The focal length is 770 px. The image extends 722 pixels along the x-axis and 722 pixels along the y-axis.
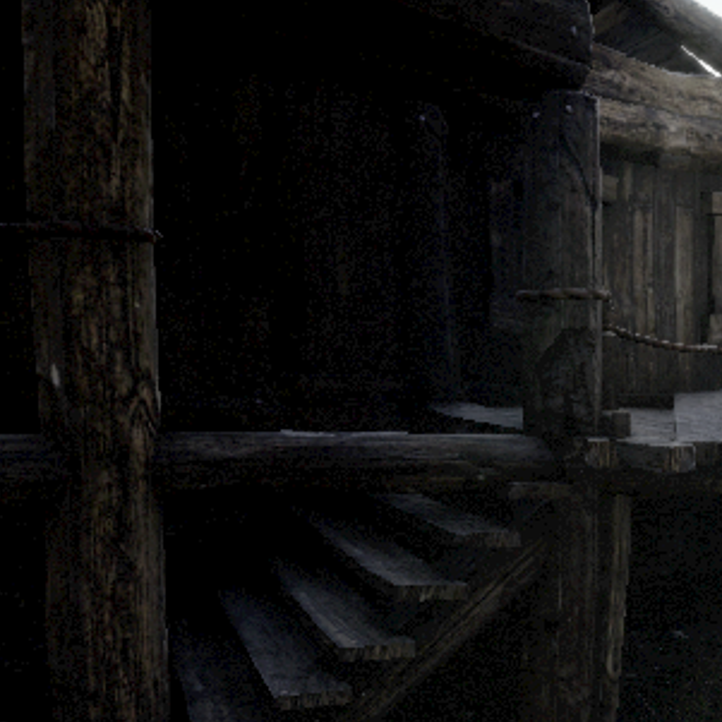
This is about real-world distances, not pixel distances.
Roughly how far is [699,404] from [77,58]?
4724 mm

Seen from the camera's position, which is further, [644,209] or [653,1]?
[653,1]

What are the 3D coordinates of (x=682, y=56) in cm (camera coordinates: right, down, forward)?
(388, -355, 952)

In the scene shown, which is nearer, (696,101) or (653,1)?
(696,101)

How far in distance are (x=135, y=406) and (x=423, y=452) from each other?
4.23ft

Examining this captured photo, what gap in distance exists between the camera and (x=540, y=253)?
413 cm

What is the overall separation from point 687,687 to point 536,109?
3982 millimetres

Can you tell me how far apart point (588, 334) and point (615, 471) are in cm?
75

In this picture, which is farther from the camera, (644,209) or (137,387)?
(644,209)

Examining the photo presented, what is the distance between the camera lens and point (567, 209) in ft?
13.5

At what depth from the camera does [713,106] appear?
7318mm

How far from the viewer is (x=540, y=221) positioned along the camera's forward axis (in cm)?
415

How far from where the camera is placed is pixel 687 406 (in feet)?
18.8

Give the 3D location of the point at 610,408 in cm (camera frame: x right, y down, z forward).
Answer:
(142, 27, 423)

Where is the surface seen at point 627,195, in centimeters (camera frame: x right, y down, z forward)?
(242, -145, 703)

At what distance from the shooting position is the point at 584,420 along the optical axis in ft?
13.1

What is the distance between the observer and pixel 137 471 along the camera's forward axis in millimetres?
3290

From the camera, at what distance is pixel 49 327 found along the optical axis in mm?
3297

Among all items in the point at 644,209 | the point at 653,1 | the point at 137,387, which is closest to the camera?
the point at 137,387

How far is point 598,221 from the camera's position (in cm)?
416

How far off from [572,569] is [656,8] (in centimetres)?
834

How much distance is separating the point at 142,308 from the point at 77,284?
24cm

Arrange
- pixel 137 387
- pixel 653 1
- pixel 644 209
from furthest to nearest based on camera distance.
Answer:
pixel 653 1
pixel 644 209
pixel 137 387
